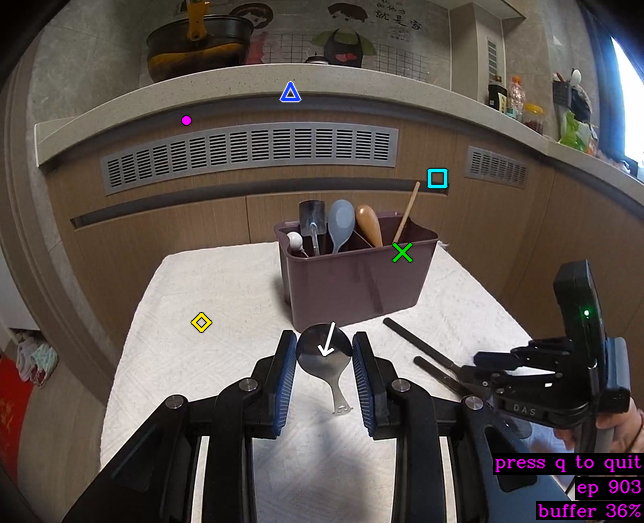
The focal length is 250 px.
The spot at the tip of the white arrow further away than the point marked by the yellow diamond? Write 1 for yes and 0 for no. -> 0
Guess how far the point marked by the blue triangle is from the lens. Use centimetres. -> About 32.2 centimeters.
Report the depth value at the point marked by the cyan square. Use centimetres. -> About 47.9 centimeters.
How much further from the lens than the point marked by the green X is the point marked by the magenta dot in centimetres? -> About 5.9 centimeters.
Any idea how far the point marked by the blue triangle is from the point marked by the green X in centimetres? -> About 31.1 centimeters.
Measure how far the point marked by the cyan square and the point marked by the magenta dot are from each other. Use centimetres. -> About 51.5 centimeters.
